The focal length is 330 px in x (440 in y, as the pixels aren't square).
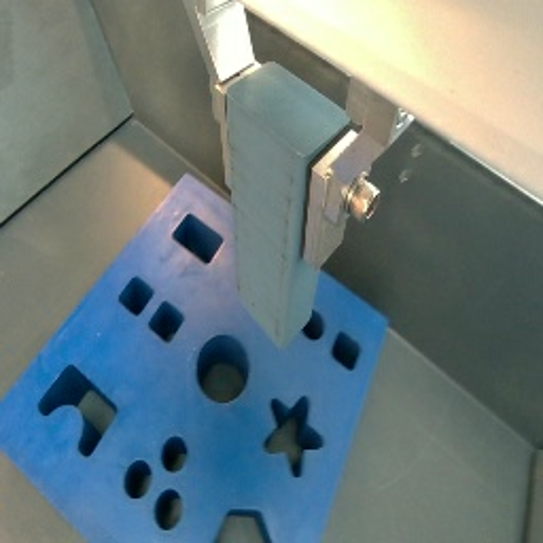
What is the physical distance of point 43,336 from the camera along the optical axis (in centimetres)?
30.8

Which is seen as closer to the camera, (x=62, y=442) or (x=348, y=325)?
(x=62, y=442)

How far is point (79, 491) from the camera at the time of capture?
0.716 feet

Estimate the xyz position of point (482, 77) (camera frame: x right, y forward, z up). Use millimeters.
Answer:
(43, 65, 29)

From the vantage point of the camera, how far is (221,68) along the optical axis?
124 mm

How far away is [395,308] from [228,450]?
20.6cm

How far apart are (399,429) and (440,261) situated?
0.125 metres

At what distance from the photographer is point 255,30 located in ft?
1.020

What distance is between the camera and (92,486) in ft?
0.723

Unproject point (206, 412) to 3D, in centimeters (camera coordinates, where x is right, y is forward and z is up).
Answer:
(-4.4, 25.0, -8.0)

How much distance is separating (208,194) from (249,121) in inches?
8.76

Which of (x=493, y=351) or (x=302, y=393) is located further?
(x=493, y=351)

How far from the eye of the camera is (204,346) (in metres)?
0.274

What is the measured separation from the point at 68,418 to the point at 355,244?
0.277 meters

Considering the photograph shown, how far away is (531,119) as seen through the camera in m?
0.062

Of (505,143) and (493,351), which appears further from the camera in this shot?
(493,351)

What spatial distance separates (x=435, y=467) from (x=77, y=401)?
325 millimetres

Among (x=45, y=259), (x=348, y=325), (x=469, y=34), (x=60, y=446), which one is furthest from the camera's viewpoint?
(x=45, y=259)

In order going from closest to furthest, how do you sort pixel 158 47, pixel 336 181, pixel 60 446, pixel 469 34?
pixel 469 34 < pixel 336 181 < pixel 60 446 < pixel 158 47

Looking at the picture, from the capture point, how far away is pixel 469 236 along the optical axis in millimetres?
282

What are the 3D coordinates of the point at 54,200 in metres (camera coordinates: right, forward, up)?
(-0.238, 0.370, 0.060)

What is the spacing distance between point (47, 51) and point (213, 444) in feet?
1.231

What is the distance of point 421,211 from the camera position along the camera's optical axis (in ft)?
0.972
